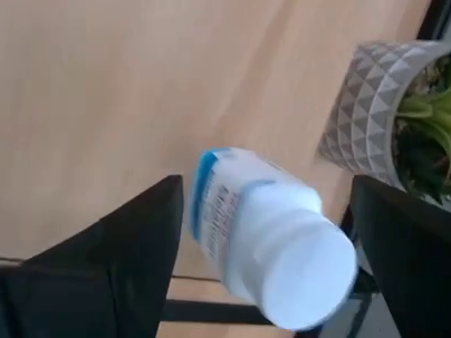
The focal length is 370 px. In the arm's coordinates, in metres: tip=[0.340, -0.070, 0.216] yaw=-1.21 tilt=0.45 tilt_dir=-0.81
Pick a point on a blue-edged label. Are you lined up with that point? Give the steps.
Blue-edged label: at (220, 200)
Spot straight below the gripper: (184, 146)
Offset right in the image ≈ 0.001 m
Offset up in the image ≈ -0.013 m
Image right, in the arm's axes = (cos(yaw), sin(yaw)) = (cos(-1.21), sin(-1.21)) = (0.353, -0.936)
Image up, in the arm's axes = (-sin(yaw), cos(yaw)) = (0.936, 0.353)
Move = offset right × image right + offset up × image up = 0.001 × (0.353, -0.936) + (-0.013) × (0.936, 0.353) = (-0.012, -0.006) m
Target = tip + move = (0.340, -0.070) + (-0.012, -0.006) = (0.328, -0.076) m
Distance to move = √((-0.012)² + (-0.006)²) = 0.013 m
Lined up (within 0.02 m)? 0.013 < 0.02, so yes
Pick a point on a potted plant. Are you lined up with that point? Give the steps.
Potted plant: at (430, 114)
Spot straight below the gripper: (184, 146)
Offset right in the image ≈ 0.179 m
Offset up in the image ≈ 0.007 m
Image right, in the arm's axes = (cos(yaw), sin(yaw)) = (cos(-1.21), sin(-1.21)) = (0.353, -0.936)
Image up, in the arm's axes = (-sin(yaw), cos(yaw)) = (0.936, 0.353)
Move = offset right × image right + offset up × image up = 0.179 × (0.353, -0.936) + 0.007 × (0.936, 0.353) = (0.070, -0.165) m
Target = tip + move = (0.340, -0.070) + (0.070, -0.165) = (0.410, -0.235) m
Distance to move = √(0.070² + (-0.165)²) = 0.179 m
Lined up (within 0.02 m)? 0.179 ≥ 0.02, so no
